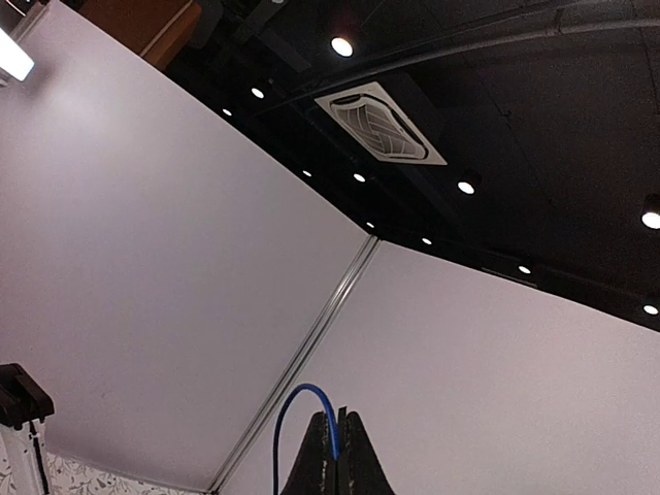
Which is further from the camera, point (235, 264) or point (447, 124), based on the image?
point (447, 124)

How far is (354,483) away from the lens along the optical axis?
0.060m

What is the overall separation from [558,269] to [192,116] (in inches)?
133.46

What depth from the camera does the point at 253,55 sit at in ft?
10.374

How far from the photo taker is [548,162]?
2124 mm

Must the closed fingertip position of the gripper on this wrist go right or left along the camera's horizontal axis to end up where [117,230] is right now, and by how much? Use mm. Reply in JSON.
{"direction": "left", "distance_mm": 471}

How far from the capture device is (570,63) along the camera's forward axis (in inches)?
56.06

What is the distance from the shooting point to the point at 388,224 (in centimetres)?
419.6

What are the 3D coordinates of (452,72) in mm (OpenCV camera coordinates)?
(814, -1162, 2081)

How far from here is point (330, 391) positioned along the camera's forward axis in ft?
2.717

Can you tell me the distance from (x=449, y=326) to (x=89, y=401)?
0.884 meters

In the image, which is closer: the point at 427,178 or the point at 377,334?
the point at 377,334

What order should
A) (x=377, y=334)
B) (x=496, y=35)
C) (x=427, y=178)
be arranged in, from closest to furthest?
(x=377, y=334), (x=496, y=35), (x=427, y=178)

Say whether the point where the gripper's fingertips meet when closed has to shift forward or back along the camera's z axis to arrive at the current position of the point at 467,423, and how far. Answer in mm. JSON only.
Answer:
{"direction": "forward", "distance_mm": 456}

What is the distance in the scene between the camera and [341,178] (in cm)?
401.6

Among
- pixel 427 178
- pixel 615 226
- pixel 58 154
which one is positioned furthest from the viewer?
pixel 427 178

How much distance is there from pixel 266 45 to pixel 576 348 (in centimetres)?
340.4

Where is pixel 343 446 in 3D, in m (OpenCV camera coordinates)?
(0.003, 0.049, 0.077)

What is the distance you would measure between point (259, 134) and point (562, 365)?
401.2 centimetres

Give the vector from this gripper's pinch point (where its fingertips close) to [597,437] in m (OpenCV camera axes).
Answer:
(0.402, 0.239, 0.277)

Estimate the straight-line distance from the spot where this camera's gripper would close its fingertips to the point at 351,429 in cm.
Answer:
1.6

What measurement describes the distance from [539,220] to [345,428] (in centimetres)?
312.3

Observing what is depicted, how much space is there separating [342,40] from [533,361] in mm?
2384

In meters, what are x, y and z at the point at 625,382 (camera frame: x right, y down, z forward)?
(0.452, 0.210, 0.380)

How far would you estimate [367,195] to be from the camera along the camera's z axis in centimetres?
407.4

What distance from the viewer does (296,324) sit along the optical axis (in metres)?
0.946

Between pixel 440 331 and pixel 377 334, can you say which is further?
pixel 377 334
